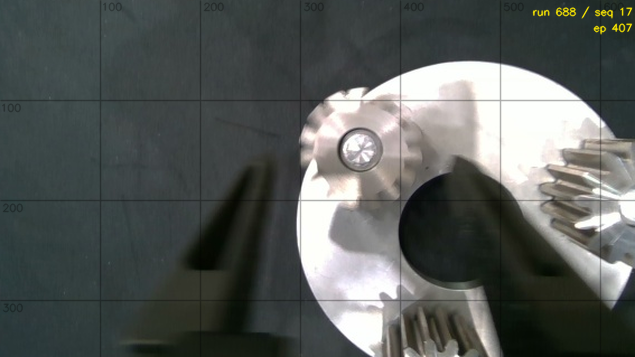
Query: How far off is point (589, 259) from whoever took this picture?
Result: 5.7 inches
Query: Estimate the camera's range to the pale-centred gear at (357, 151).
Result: 4.9 inches
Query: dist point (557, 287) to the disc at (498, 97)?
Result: 3.5 inches
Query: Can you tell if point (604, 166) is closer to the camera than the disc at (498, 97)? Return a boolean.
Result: true
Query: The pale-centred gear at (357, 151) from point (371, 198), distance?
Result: 0.7 inches
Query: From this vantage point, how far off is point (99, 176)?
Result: 7.1 inches
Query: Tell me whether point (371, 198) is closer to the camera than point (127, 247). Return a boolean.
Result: true
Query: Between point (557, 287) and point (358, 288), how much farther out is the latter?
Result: 3.4 inches
